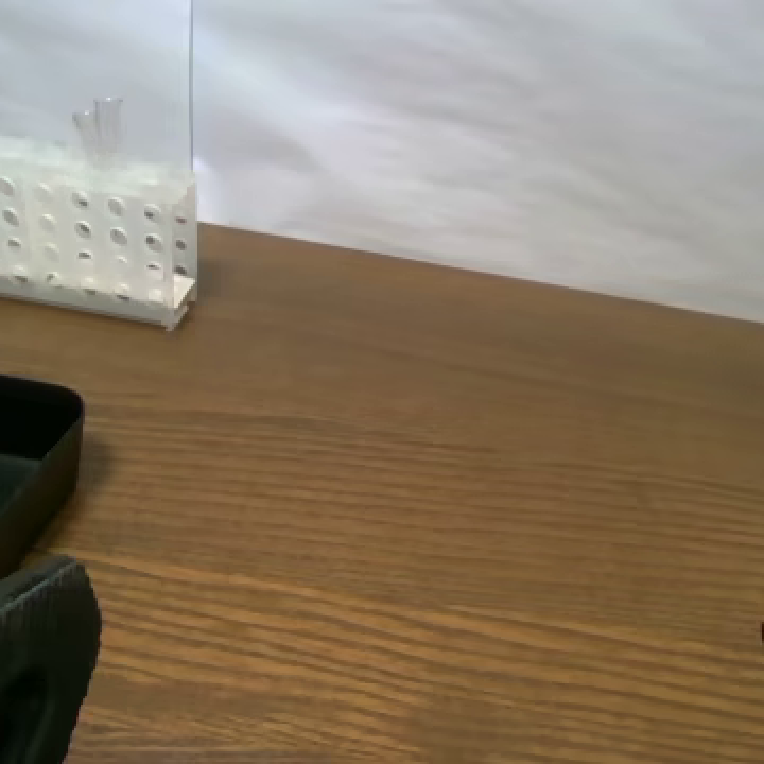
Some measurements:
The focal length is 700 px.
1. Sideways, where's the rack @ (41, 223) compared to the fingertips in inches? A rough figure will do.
10 in to the left
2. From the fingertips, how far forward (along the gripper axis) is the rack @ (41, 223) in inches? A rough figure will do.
14 in
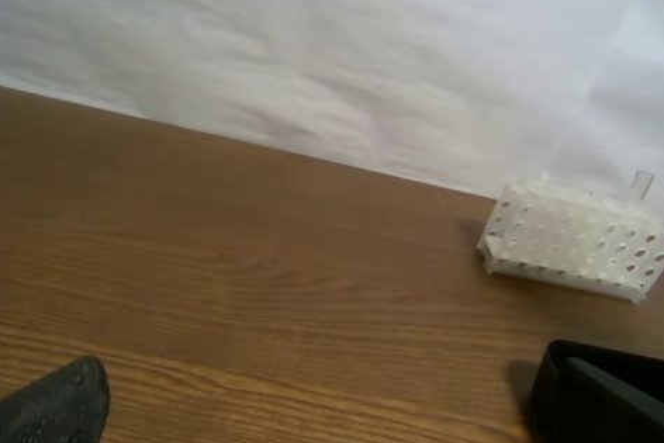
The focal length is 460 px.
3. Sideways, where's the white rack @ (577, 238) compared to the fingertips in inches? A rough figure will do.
9 in to the right
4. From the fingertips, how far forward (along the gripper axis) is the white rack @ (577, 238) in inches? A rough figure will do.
14 in
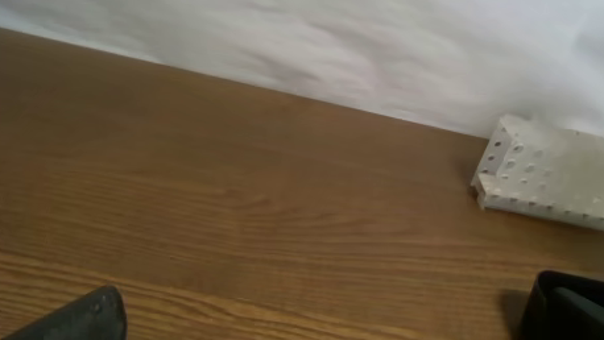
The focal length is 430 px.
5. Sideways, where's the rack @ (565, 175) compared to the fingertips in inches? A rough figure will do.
9 in to the right
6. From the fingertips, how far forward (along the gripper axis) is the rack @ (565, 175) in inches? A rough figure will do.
14 in
